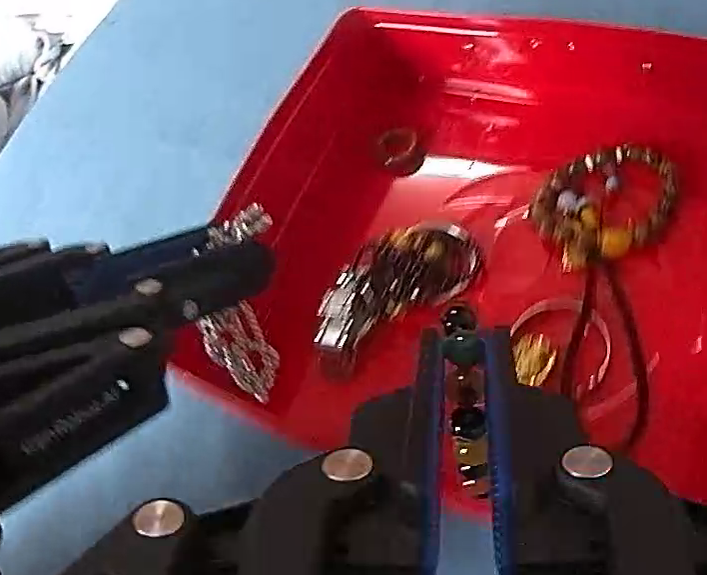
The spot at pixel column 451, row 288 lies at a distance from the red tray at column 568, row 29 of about 141 mm.
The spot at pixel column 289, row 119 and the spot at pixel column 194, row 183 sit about 112 mm from each other.
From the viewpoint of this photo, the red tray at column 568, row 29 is 270 mm away.
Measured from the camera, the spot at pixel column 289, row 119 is 306 mm away.
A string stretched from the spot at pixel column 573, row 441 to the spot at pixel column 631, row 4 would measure 355 mm.
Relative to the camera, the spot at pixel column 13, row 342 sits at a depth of 120 mm.
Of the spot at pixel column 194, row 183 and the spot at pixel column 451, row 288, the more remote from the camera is the spot at pixel column 194, row 183.
